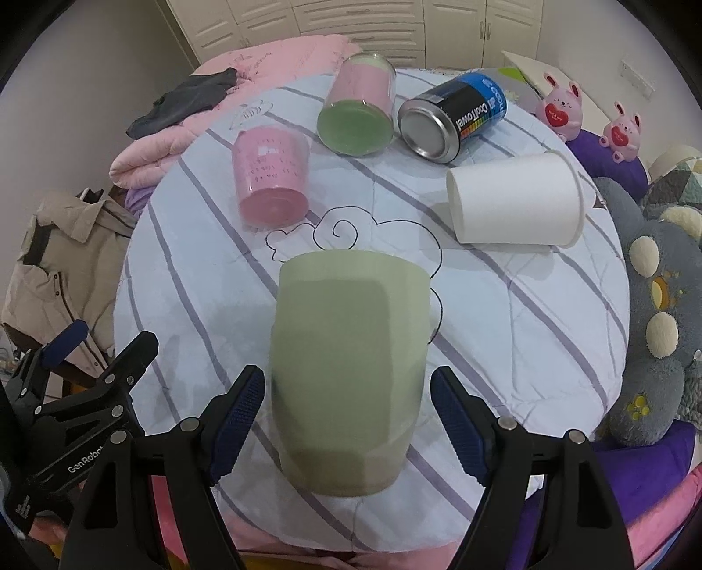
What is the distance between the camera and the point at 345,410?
98mm

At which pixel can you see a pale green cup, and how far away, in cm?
(351, 364), 10.0 cm

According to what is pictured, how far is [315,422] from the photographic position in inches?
3.89

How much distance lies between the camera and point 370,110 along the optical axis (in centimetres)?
17.7

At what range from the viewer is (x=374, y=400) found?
0.099 metres

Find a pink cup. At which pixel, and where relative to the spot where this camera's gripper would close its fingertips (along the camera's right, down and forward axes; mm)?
[272,184], offset (-51, -115, 39)

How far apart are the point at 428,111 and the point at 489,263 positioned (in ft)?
0.414

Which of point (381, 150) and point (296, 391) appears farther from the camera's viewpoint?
point (381, 150)

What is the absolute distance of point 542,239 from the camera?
14.3 cm

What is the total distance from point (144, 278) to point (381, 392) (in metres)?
0.258

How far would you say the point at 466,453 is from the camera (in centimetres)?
7.3

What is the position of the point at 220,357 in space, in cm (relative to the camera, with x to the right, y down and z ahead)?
(-9.0, 4.1, 17.7)

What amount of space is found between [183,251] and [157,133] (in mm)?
862

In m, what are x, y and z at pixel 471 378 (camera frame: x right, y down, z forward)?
(0.077, 0.047, 0.148)

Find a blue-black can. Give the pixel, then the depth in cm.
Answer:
(454, 116), 16.1 cm

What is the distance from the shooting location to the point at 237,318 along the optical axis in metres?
0.186

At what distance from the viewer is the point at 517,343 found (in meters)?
0.149

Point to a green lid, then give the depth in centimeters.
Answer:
[358, 109], 17.7 centimeters

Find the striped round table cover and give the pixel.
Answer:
[504,307]

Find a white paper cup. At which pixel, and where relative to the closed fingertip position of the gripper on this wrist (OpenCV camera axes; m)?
(518, 200), offset (0.102, -0.097, 0.001)

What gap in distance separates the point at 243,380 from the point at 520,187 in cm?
17.8

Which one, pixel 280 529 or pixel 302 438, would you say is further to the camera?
pixel 280 529

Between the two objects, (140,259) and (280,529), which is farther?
(140,259)
